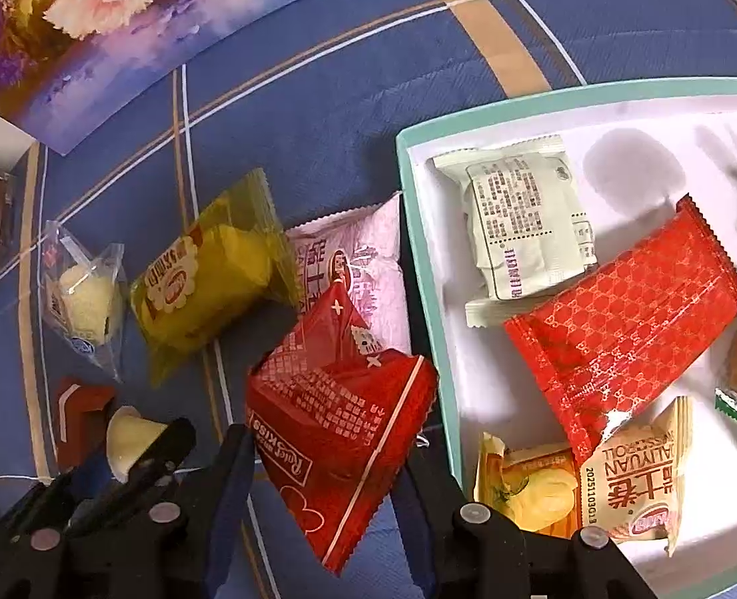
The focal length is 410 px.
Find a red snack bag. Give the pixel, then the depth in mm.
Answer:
(341,417), 101 mm

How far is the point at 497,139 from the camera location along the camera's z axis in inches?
6.89

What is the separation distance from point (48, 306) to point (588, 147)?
1.112 ft

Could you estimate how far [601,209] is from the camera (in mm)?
165

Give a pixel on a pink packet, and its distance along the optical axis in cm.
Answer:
[366, 264], 15.3 cm

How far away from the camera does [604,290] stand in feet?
0.459

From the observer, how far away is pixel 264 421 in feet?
0.360

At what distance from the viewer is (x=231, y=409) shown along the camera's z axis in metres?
0.208

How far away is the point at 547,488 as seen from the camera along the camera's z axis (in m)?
0.127

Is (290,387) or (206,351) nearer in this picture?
(290,387)

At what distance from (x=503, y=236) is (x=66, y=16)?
0.322 m

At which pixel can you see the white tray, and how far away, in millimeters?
(417, 230), 163 millimeters

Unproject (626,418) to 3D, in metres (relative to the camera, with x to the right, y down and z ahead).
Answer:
(0.099, 0.042, 0.128)

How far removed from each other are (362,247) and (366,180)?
0.065 metres

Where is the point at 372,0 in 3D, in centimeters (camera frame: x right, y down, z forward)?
(1.0, -20.0, 22.0)

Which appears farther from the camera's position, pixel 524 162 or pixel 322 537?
pixel 524 162

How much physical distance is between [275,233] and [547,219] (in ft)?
0.392

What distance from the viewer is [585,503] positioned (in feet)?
0.394

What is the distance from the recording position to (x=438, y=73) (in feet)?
0.656

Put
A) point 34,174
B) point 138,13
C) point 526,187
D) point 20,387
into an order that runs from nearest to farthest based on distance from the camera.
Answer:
point 526,187, point 138,13, point 20,387, point 34,174
